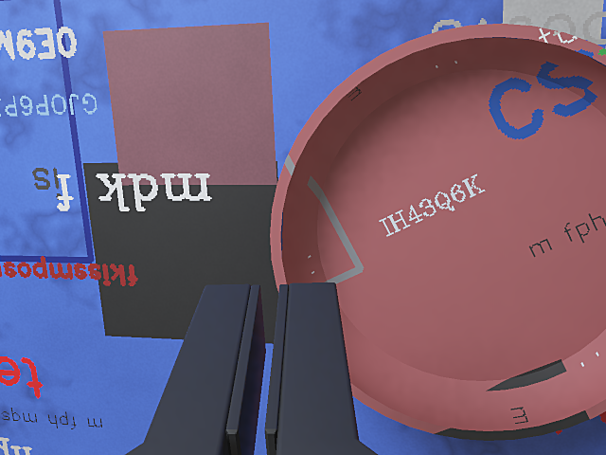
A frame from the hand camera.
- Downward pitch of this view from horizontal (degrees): 71
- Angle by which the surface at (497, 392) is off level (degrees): 48
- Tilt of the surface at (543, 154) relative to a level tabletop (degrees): 0
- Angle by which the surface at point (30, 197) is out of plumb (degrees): 90
